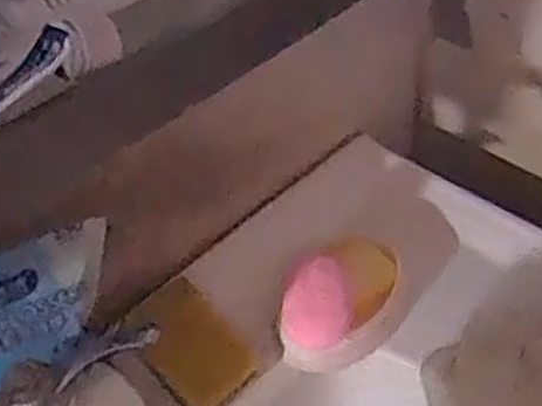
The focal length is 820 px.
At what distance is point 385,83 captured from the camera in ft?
2.400

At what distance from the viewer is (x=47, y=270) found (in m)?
0.525

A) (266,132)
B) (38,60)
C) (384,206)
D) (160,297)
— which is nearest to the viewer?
(38,60)

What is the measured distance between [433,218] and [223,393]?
0.245 m

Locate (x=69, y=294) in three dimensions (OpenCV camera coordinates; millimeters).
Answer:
(-125, 56, 536)

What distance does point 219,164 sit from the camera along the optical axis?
685 mm

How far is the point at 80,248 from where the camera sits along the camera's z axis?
21.03 inches

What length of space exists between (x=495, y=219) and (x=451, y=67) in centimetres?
16.1

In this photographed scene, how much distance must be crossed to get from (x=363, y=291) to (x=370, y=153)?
0.598 feet

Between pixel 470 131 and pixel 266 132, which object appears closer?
pixel 266 132

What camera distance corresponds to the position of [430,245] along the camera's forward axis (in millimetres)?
722

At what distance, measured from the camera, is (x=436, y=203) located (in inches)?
28.75

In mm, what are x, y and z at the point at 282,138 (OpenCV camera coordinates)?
(10, -56, 716)

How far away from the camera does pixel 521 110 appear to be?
73.8 cm

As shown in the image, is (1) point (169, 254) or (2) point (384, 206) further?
(2) point (384, 206)

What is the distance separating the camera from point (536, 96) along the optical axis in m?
0.716

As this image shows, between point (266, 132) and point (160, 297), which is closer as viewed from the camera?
point (160, 297)

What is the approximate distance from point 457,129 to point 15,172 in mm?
471

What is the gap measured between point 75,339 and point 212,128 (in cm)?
20.9

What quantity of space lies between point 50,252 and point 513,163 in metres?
0.464

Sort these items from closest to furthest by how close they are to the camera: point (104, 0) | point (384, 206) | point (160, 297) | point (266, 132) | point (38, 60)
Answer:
point (38, 60) → point (104, 0) → point (160, 297) → point (266, 132) → point (384, 206)

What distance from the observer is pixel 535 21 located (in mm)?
657

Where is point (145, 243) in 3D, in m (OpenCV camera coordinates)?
(-0.094, 0.031, 0.645)
